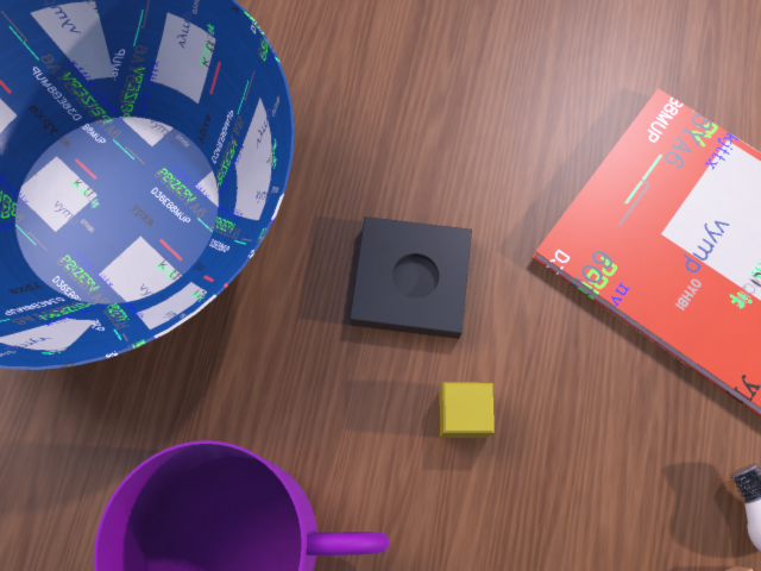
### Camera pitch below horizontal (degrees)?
73°

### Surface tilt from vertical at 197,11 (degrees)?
29°

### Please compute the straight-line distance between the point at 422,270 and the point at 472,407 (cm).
9.3 cm

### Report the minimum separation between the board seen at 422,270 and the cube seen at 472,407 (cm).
3.2 cm

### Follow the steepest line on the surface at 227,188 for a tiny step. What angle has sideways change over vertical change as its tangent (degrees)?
36°

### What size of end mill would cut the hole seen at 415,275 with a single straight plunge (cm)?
2.9 cm

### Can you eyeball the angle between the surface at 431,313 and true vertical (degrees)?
90°

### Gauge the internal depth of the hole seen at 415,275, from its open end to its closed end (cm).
0.6 cm

